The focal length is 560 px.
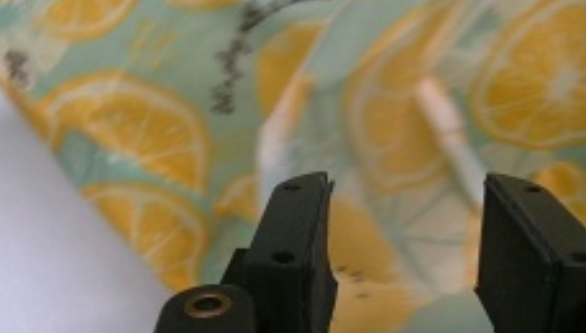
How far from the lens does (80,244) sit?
8.39 inches

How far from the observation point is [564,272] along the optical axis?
7.5 cm

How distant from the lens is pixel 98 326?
19.7cm

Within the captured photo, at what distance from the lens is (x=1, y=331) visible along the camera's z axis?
197 mm

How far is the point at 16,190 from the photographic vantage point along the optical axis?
8.88 inches

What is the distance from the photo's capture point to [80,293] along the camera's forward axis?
20.3 centimetres
